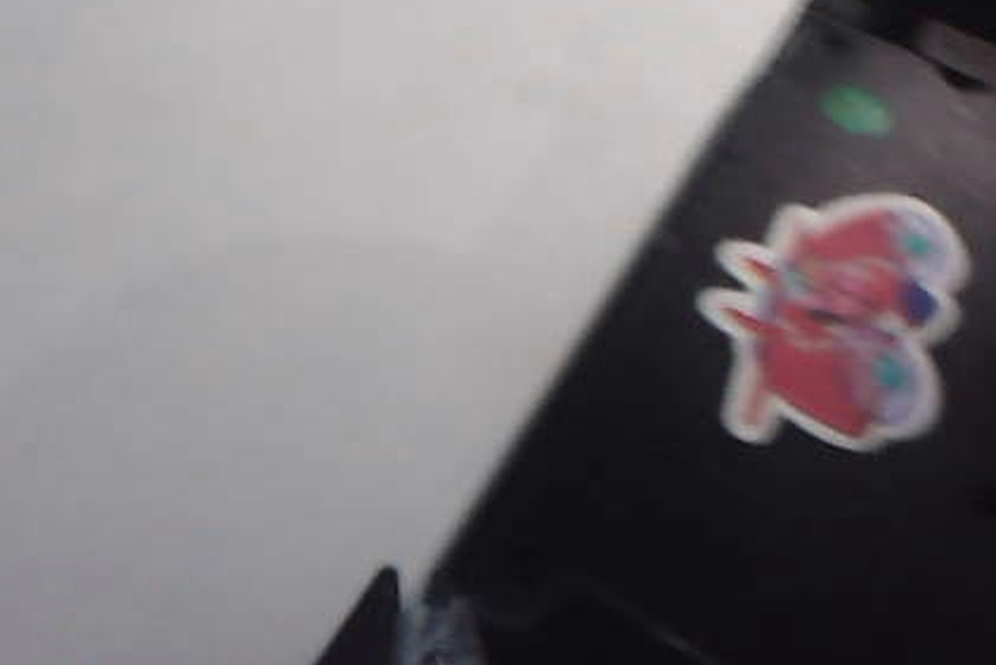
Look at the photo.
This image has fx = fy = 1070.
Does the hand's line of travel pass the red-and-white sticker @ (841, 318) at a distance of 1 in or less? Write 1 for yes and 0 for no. 0
